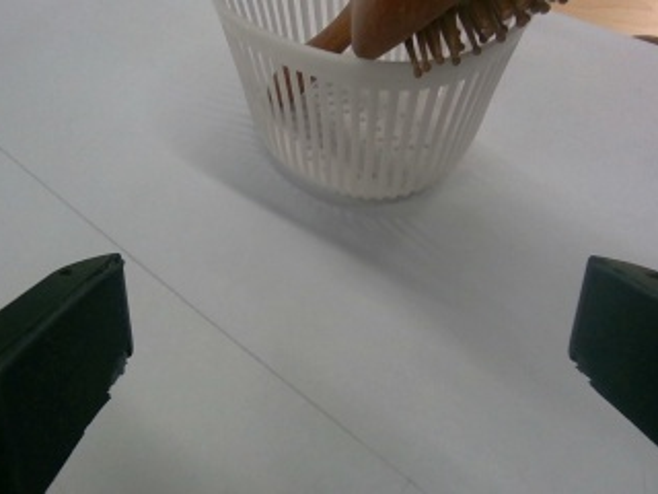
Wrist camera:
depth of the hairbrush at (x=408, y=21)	14.3cm
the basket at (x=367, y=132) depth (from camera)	19.2cm
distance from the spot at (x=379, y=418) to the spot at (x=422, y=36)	14.9cm
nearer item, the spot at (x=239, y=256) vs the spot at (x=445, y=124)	The spot at (x=445, y=124)
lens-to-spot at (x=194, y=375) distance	20.1cm
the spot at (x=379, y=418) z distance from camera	19.0cm
